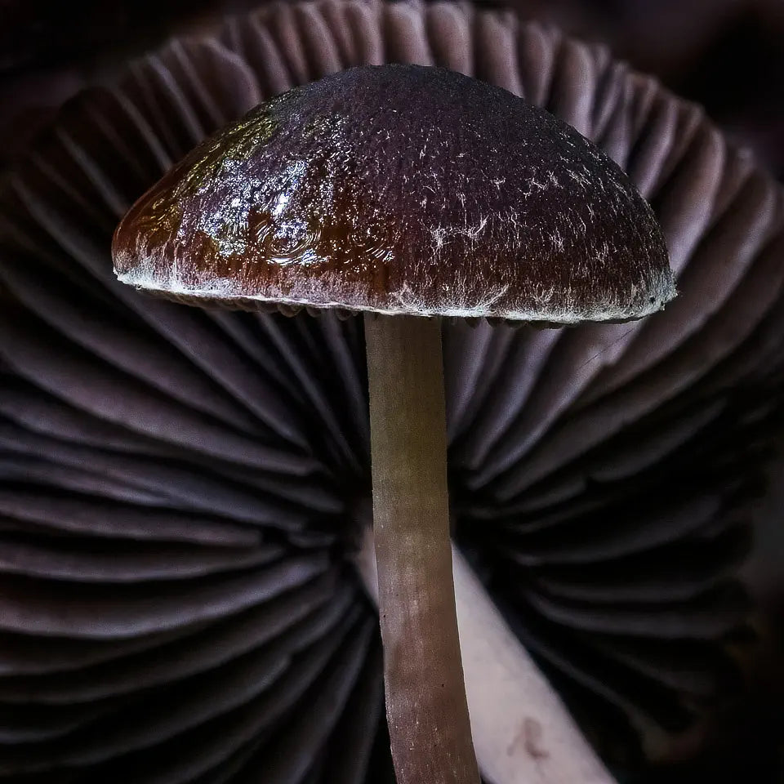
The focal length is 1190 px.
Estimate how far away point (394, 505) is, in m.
0.06
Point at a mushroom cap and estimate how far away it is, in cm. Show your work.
Pixel: (398, 207)
Edge pixels: (141, 199), (656, 224)
Size in pixels = √((656 − 141)² + (224 − 199)²) = 516 px
True size ≈ 2.0 cm
Distance = focal length × true size / size in pixels = 1190 × 2.0 / 516 = 4.6 cm
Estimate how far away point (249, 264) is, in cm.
4.4
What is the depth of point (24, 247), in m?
0.06
